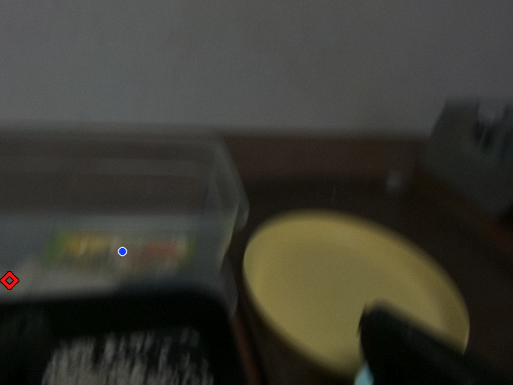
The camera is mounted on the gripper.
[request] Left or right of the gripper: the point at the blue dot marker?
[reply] Left.
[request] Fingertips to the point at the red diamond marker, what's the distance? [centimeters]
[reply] 23.1 cm.
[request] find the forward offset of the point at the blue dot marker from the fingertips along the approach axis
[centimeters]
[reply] 17.6 cm.
